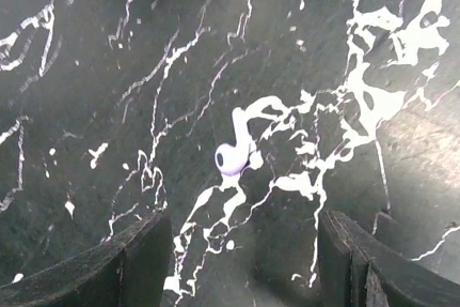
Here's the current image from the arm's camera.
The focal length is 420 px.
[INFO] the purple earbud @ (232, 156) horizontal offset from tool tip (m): left: 0.008
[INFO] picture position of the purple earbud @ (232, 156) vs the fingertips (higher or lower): higher
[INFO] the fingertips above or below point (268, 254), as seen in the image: above
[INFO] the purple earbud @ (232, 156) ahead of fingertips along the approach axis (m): 0.056
